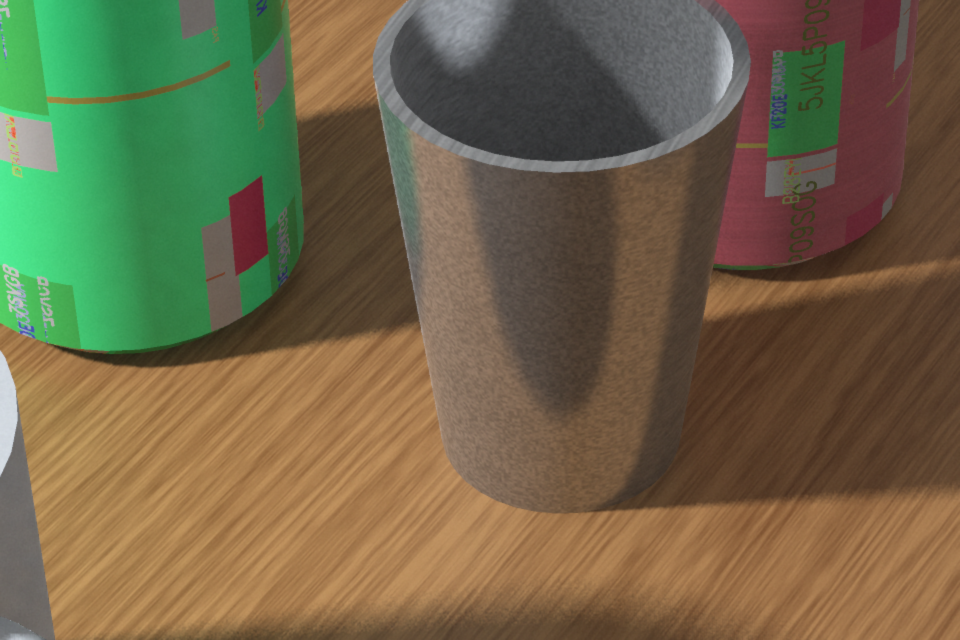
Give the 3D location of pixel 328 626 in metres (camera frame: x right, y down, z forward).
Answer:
(-0.027, 0.055, 0.526)

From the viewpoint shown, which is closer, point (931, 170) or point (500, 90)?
point (500, 90)

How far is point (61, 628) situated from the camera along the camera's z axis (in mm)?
527

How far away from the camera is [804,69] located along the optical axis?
0.56 m

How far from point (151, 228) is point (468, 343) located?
0.07 m

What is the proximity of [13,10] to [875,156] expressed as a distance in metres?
0.18

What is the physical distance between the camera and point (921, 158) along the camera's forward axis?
630 mm

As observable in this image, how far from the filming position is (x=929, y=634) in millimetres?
522

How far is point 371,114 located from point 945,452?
15.9 cm

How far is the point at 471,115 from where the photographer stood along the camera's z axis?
543 mm

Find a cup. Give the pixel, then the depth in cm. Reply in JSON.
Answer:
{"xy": [561, 247], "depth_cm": 49.6}

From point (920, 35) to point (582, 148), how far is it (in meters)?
0.14

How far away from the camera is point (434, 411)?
570 millimetres

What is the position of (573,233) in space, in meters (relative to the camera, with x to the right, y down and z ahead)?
(0.016, -0.015, 0.494)

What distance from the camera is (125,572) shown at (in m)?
0.54

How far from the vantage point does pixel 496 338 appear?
1.695 feet

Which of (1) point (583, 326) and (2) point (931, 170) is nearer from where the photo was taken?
(1) point (583, 326)

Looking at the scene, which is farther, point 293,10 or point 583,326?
point 293,10
